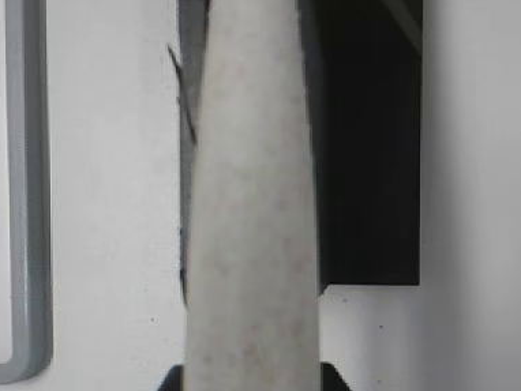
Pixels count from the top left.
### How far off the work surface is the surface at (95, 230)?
0 millimetres

